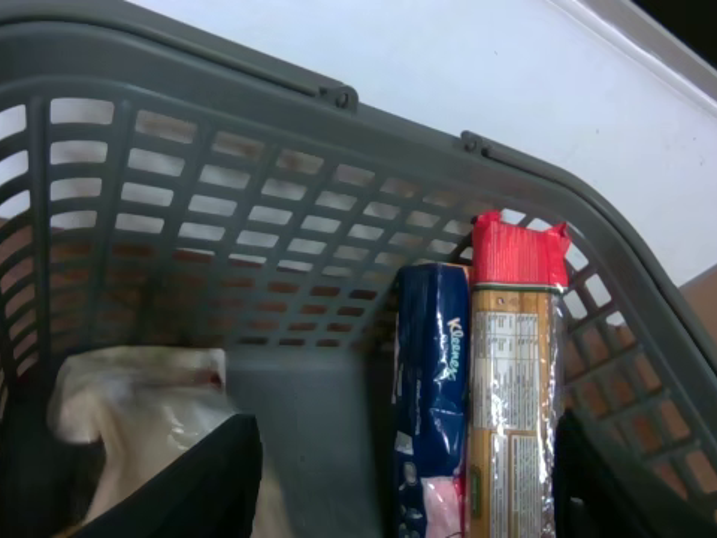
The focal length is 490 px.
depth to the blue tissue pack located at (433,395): 34.4 cm
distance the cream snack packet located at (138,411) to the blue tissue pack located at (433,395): 20.2 cm
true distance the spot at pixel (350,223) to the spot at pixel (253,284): 8.4 cm
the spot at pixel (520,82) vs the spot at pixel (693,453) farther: the spot at pixel (520,82)
